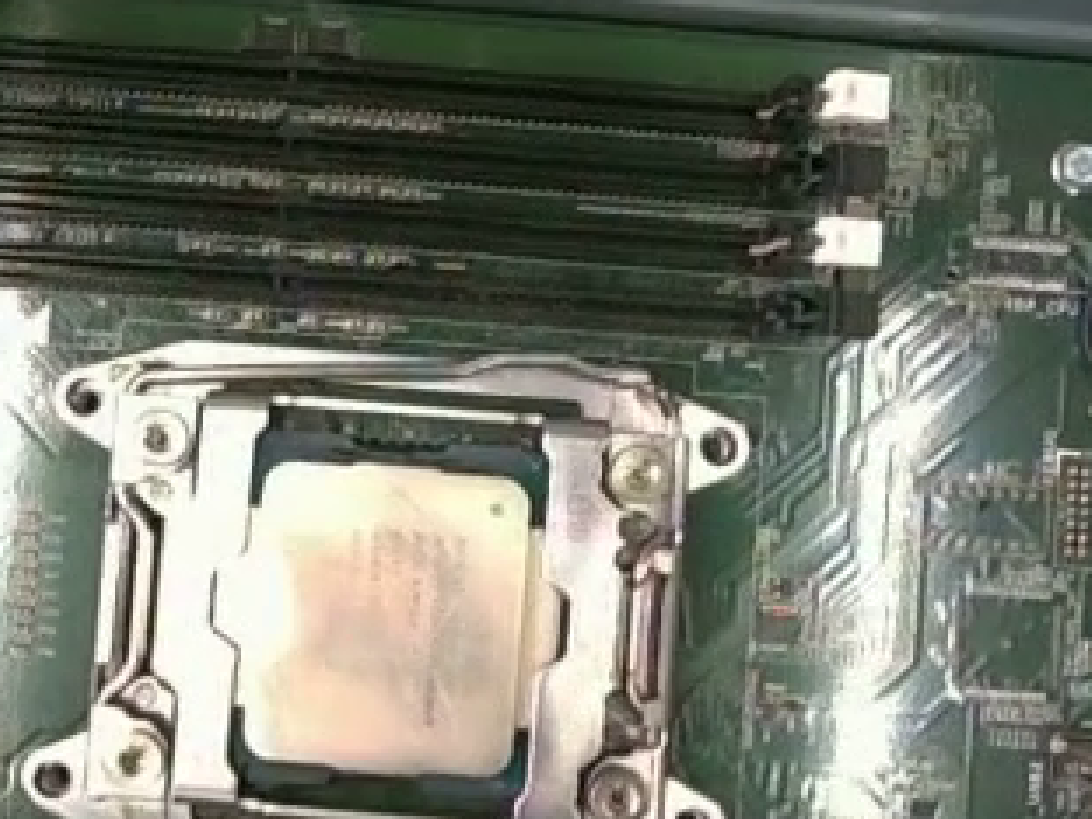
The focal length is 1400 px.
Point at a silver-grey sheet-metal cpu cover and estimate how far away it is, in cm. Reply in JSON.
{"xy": [628, 596], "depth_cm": 19.9}
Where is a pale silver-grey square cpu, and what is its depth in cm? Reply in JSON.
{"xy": [390, 638], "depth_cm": 19.7}
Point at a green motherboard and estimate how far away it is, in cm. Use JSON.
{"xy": [943, 491], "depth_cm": 20.6}
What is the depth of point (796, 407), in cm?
20.7
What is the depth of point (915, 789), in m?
0.204
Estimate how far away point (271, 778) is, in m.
0.200
